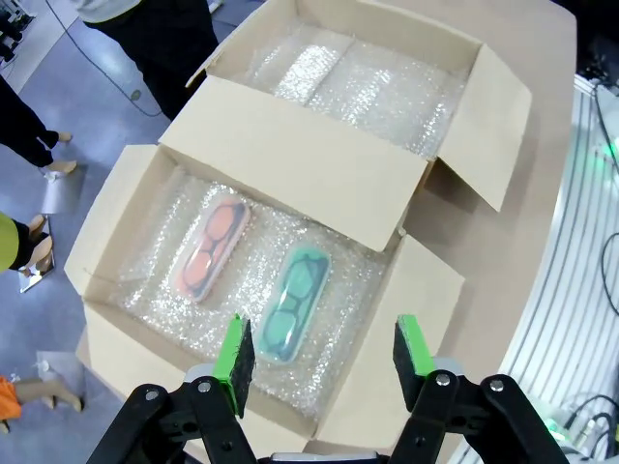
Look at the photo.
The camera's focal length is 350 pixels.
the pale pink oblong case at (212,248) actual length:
168 millimetres
